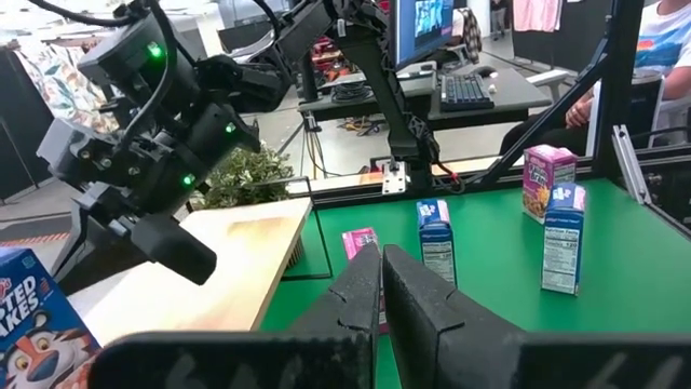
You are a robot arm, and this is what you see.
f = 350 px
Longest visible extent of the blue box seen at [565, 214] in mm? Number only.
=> 137
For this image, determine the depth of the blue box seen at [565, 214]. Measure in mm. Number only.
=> 403
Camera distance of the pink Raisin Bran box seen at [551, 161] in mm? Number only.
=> 529
